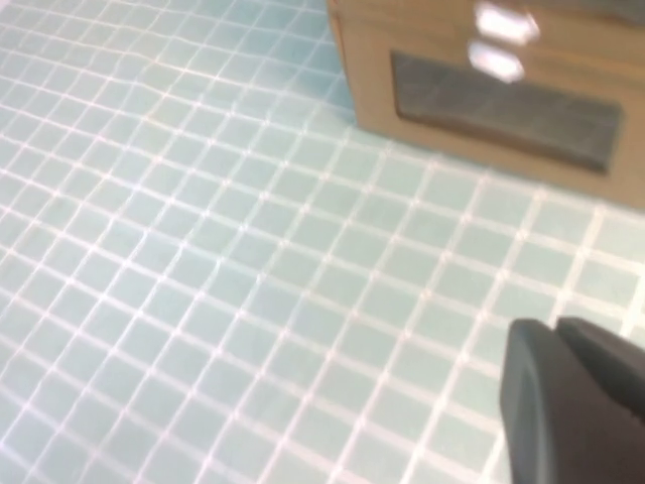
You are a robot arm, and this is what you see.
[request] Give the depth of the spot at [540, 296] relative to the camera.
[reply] The depth is 0.475 m.
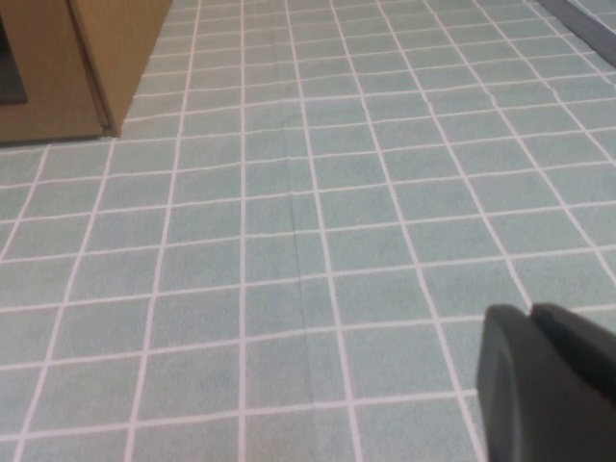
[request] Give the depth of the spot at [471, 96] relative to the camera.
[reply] The depth is 0.465 m.
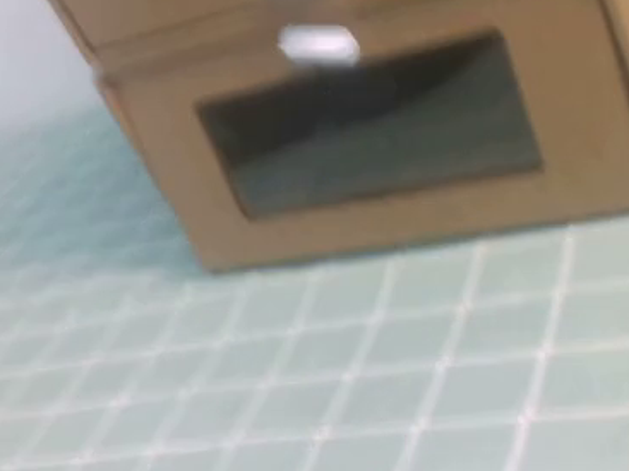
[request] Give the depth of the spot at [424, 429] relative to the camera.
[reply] The depth is 0.431 m.
